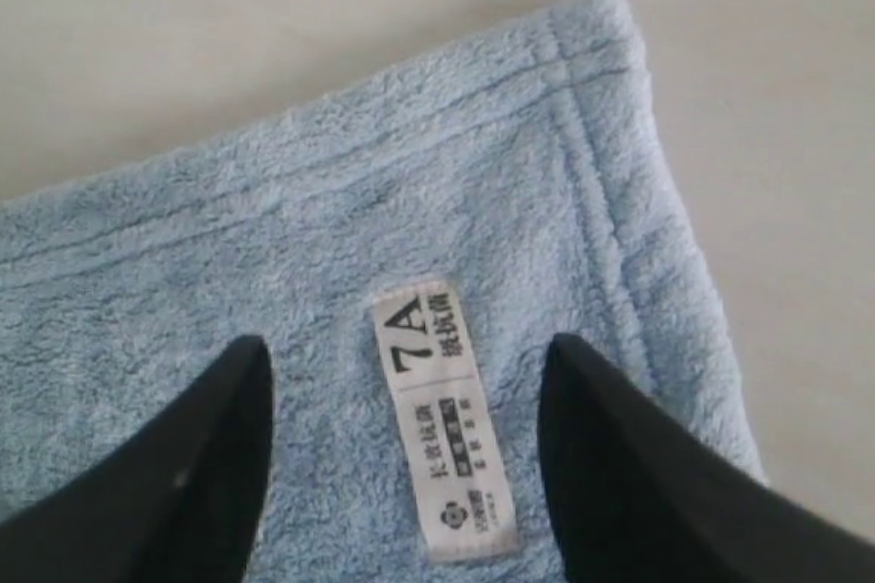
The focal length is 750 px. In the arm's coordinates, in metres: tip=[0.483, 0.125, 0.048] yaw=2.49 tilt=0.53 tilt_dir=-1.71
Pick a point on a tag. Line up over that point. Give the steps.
Tag: pixel (447, 413)
Going straight down, the gripper lands at: (458, 361)
Gap right in the picture ≈ -0.003 m
Gap up in the picture ≈ -0.011 m
Picture right, in the arm's axes = (cos(yaw), sin(yaw)) = (cos(2.49), sin(2.49)) = (-0.795, 0.606)
Picture up, in the arm's axes = (-sin(yaw), cos(yaw)) = (-0.606, -0.795)
Move = gap right · picture right + gap up · picture up = -0.003 · (-0.795, 0.606) + (-0.011) · (-0.606, -0.795) = (0.009, 0.007) m
Goal = tip + move = (0.483, 0.125) + (0.009, 0.007) = (0.492, 0.132) m
Distance to move = √(0.009² + 0.007²) = 0.011 m
Already lined up (within 0.02 m)? 0.011 < 0.02, so yes
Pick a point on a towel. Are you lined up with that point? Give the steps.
Towel: pixel (231, 253)
Going straight down, the gripper lands at: (458, 361)
Gap right in the picture ≈ -0.054 m
Gap up in the picture ≈ 0.022 m
Picture right, in the arm's axes = (cos(yaw), sin(yaw)) = (cos(2.49), sin(2.49)) = (-0.795, 0.606)
Picture up, in the arm's axes = (-sin(yaw), cos(yaw)) = (-0.606, -0.795)
Move = gap right · picture right + gap up · picture up = -0.054 · (-0.795, 0.606) + 0.022 · (-0.606, -0.795) = (0.030, -0.050) m
Goal = tip + move = (0.483, 0.125) + (0.030, -0.050) = (0.513, 0.075) m
Distance to move = √(0.030² + (-0.050)²) = 0.058 m
Lined up (within 0.02 m)? 0.058 ≥ 0.02, so no
